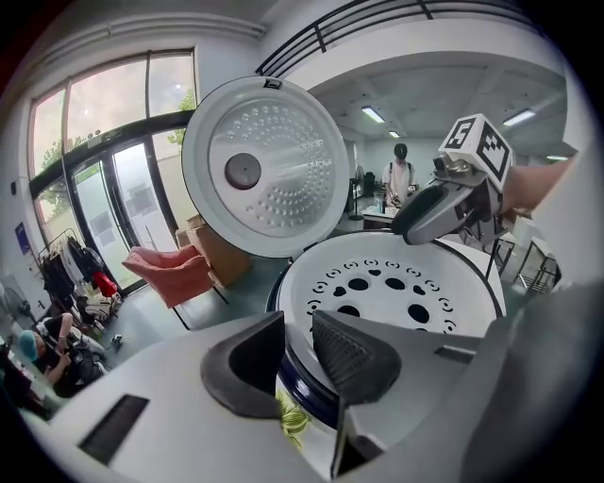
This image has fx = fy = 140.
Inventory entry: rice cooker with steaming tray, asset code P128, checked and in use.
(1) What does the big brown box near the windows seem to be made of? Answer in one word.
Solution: Cardboard
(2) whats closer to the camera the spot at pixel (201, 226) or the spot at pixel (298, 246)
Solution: The spot at pixel (298, 246).
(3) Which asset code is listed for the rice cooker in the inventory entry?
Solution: P128
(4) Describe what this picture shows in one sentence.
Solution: A gripper is held in front of an open rice cooker with a perforated tray, while a second gripper with a black-and-white marker cube reaches in from the right and people are in the background.
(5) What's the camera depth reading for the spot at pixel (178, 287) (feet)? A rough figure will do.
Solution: Approx. 4 feet.
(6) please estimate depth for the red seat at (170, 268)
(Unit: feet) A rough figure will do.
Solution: Approx. 4 feet.
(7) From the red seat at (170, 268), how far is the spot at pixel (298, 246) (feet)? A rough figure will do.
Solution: Approx. 5 feet.
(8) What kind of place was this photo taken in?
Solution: A large indoor room
